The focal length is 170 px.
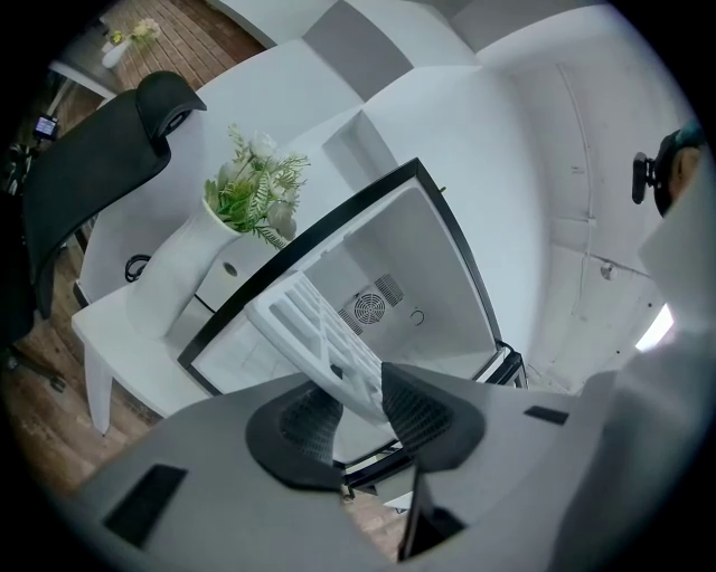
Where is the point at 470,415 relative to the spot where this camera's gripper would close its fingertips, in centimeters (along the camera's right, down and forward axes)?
(3.4, -0.4, -6.3)

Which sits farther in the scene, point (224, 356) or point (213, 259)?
point (224, 356)

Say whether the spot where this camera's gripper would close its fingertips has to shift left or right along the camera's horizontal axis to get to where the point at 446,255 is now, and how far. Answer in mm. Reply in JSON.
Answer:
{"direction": "right", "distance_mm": 127}

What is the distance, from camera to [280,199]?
18.4cm

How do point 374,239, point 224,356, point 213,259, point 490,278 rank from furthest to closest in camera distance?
point 490,278, point 374,239, point 224,356, point 213,259

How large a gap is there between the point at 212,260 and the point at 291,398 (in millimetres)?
227

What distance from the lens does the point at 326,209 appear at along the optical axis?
61.8 centimetres

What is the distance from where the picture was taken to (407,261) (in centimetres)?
36.2

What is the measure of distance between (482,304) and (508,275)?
918 millimetres

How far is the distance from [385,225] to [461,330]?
0.292 m

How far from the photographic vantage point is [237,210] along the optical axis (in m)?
0.171

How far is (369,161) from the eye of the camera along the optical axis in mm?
604

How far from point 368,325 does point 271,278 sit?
307 mm

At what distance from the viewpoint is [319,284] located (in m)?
0.392

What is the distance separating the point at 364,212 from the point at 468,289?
0.672ft

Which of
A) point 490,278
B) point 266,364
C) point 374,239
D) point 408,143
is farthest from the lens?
point 490,278

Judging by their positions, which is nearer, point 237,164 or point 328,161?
point 237,164

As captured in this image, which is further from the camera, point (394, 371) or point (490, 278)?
point (490, 278)

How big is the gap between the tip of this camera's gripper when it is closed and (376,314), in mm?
323

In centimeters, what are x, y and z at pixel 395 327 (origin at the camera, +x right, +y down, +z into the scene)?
(10.2, 12.4, 45.1)

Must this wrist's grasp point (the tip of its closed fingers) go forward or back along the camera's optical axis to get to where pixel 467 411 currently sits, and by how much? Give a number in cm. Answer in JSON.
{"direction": "back", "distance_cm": 6.1}

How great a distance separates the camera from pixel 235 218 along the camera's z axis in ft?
0.573

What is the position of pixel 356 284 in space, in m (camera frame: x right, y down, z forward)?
(-0.006, 0.002, 0.409)

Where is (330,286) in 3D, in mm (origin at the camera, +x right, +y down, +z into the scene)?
(-67, 8, 398)

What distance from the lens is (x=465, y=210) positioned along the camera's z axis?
2.160 feet

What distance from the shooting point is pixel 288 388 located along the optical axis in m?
0.073
